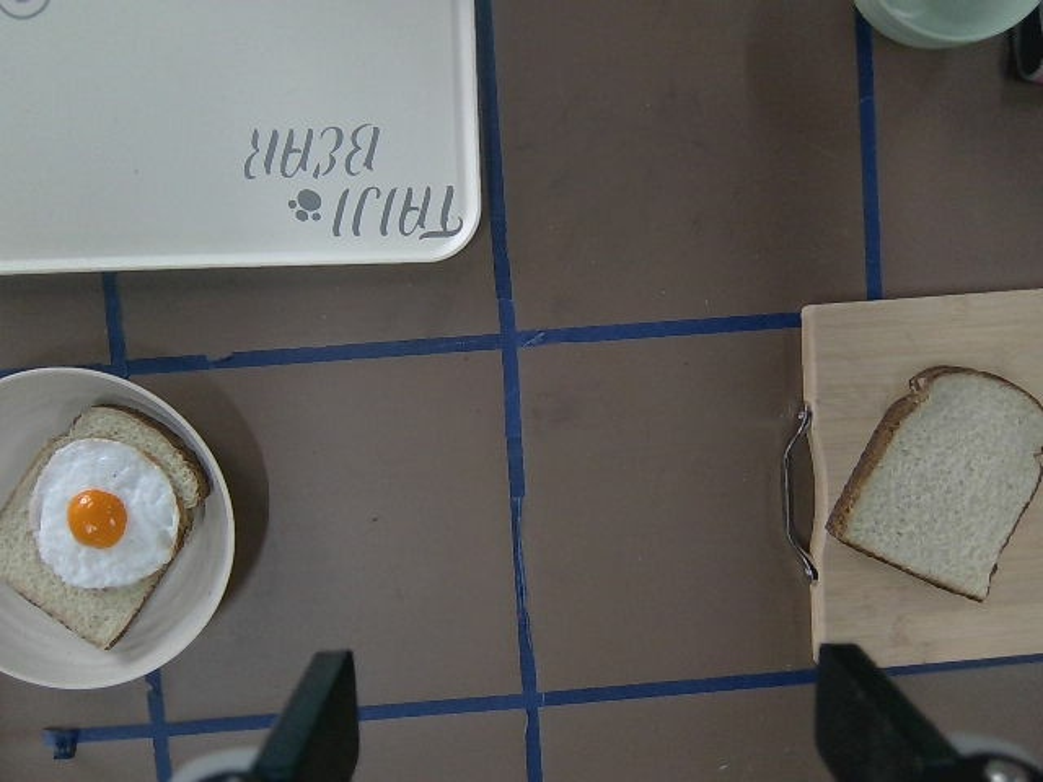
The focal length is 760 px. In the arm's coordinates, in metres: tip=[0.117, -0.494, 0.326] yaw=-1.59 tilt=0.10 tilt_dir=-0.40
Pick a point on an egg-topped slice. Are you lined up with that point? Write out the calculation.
Egg-topped slice: at (103, 505)
Spot straight below the gripper: (527, 470)
Gap right in the picture ≈ -0.255 m
Gap up in the picture ≈ -0.010 m
Picture right, in the arm's axes = (cos(yaw), sin(yaw)) = (cos(-1.59), sin(-1.59)) = (-0.019, -1.000)
Picture up, in the arm's axes = (-sin(yaw), cos(yaw)) = (1.000, -0.019)
Move = gap right · picture right + gap up · picture up = -0.255 · (-0.019, -1.000) + (-0.010) · (1.000, -0.019) = (-0.005, 0.255) m
New position = tip + move = (0.117, -0.494) + (-0.005, 0.255) = (0.112, -0.239) m
Length of the move = √((-0.005)² + 0.255²) = 0.255 m
Lined up (within 0.02 m)? 0.255 ≥ 0.02, so no
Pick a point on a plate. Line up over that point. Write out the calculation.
Plate: at (41, 399)
Spot straight below the gripper: (527, 470)
Gap right in the picture ≈ -0.297 m
Gap up in the picture ≈ 0.054 m
Picture right, in the arm's axes = (cos(yaw), sin(yaw)) = (cos(-1.59), sin(-1.59)) = (-0.019, -1.000)
Picture up, in the arm's axes = (-sin(yaw), cos(yaw)) = (1.000, -0.019)
Move = gap right · picture right + gap up · picture up = -0.297 · (-0.019, -1.000) + 0.054 · (1.000, -0.019) = (0.060, 0.296) m
New position = tip + move = (0.117, -0.494) + (0.060, 0.296) = (0.177, -0.198) m
Length of the move = √(0.060² + 0.296²) = 0.302 m
Lined up before the move (within 0.02 m)? 0.302 ≥ 0.02, so no
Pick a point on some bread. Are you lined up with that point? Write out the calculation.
Bread: at (939, 489)
Spot straight below the gripper: (527, 470)
Gap right in the picture ≈ 0.253 m
Gap up in the picture ≈ -0.015 m
Picture right, in the arm's axes = (cos(yaw), sin(yaw)) = (cos(-1.59), sin(-1.59)) = (-0.019, -1.000)
Picture up, in the arm's axes = (-sin(yaw), cos(yaw)) = (1.000, -0.019)
Move = gap right · picture right + gap up · picture up = 0.253 · (-0.019, -1.000) + (-0.015) · (1.000, -0.019) = (-0.020, -0.253) m
New position = tip + move = (0.117, -0.494) + (-0.020, -0.253) = (0.097, -0.747) m
Length of the move = √((-0.020)² + (-0.253)²) = 0.254 m
Lined up (within 0.02 m)? 0.254 ≥ 0.02, so no
